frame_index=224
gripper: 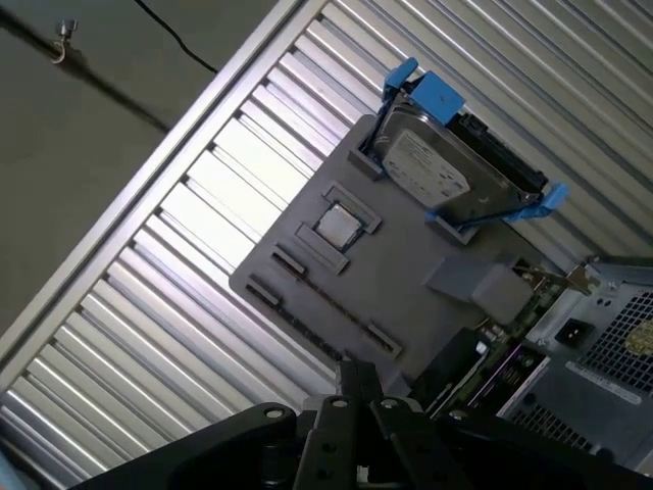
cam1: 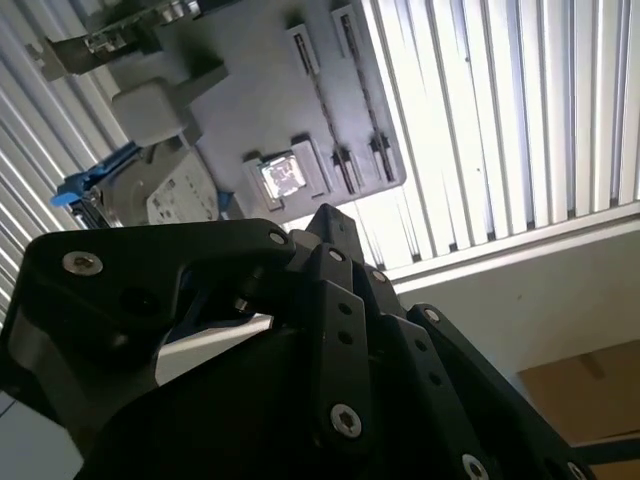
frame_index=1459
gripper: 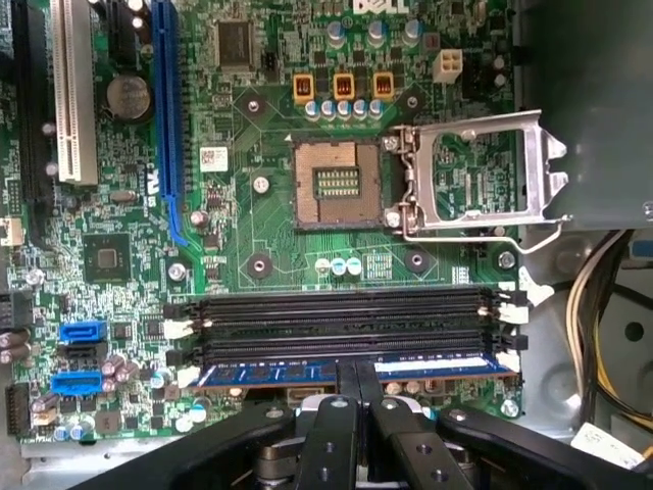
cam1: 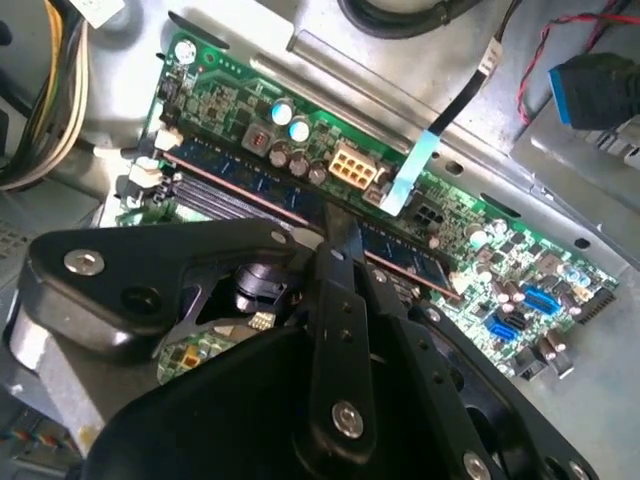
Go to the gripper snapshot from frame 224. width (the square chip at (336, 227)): 1.3 inches
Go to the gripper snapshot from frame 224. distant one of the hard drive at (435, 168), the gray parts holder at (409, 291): The gray parts holder
